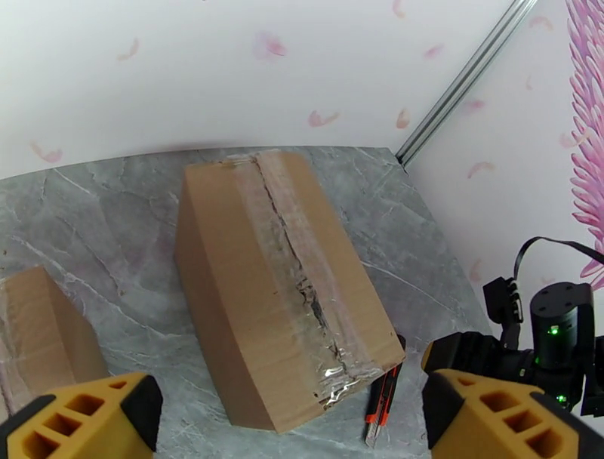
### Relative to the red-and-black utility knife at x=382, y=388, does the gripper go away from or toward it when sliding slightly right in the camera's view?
Toward

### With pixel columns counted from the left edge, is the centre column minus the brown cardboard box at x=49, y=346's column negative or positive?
Positive

